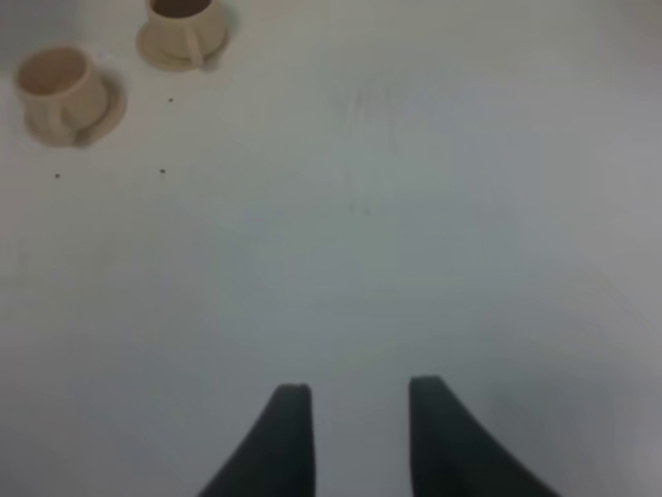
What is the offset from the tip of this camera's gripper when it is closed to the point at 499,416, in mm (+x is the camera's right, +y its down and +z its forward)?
(75, 46, 173)

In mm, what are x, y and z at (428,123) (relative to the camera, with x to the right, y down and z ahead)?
(62, -80, 388)

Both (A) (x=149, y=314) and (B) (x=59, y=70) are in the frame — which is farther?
(B) (x=59, y=70)

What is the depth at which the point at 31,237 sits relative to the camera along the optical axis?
1.165ft

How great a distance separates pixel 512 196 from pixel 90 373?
245 millimetres

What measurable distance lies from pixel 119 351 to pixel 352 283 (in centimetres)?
12.4

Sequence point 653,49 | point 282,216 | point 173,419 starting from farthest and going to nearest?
point 653,49 → point 282,216 → point 173,419

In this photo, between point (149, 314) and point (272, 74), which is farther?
point (272, 74)

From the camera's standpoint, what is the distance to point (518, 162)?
37.0 cm

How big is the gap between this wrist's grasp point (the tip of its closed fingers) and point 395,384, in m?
0.187

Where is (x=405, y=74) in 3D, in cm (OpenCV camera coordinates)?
(5.1, -11.7, 41.1)

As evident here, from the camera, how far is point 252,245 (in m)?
0.346

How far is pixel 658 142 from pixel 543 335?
0.154 metres

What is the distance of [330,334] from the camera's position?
316 mm

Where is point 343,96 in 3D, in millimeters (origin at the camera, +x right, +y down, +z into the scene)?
(10, -100, 402)

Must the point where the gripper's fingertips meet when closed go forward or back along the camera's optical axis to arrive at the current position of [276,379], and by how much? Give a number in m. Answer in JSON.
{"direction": "forward", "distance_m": 0.186}

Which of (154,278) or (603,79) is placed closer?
(154,278)

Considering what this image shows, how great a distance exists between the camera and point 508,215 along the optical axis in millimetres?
349

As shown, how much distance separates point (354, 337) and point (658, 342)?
0.489ft

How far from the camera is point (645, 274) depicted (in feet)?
1.078

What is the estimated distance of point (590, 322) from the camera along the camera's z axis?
0.315 metres

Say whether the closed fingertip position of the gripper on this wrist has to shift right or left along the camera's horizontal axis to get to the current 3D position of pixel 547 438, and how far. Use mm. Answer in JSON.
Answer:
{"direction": "right", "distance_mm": 95}

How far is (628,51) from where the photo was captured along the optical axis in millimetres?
419

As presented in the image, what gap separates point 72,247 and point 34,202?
44 millimetres

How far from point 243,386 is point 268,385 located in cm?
1.2

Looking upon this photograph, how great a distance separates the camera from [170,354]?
0.314 metres

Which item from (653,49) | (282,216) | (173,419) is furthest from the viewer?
(653,49)
